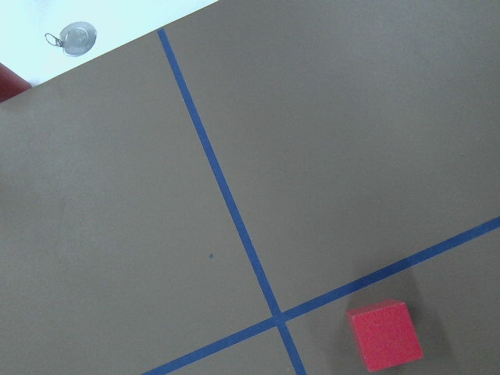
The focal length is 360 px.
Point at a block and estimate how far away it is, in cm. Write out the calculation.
Position in the image: (383, 335)
Edge pixels: (357, 343), (413, 325)
Apparent size = sqrt((413 - 357)^2 + (343 - 325)^2) = 59 px
True size ≈ 5.4 cm
Depth = focal length * true size / apparent size = 360 * 5.4 / 59 = 32.9 cm
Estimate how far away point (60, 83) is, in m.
0.50
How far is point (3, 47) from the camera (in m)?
0.62
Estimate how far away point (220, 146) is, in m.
0.45
